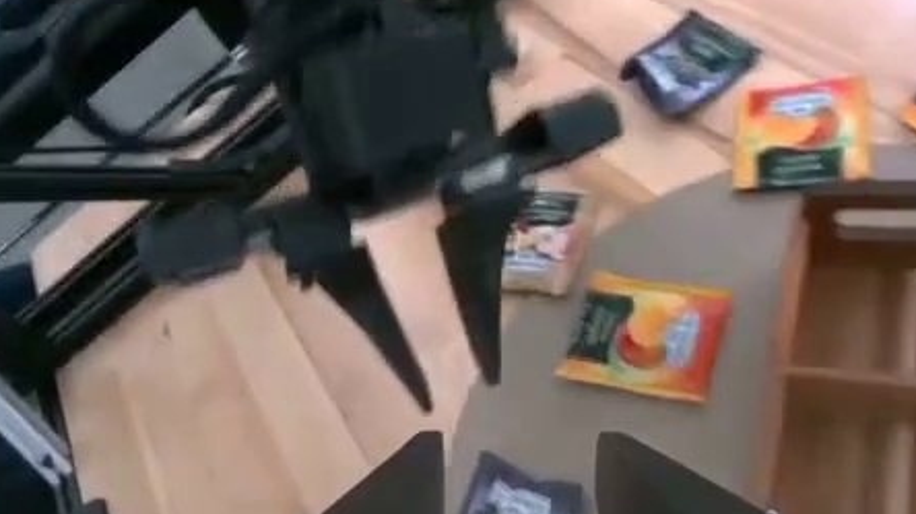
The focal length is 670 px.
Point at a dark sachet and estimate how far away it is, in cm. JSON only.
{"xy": [690, 65], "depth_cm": 42.4}
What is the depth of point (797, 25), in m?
0.410
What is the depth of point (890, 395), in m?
0.258
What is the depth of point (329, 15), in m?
0.222
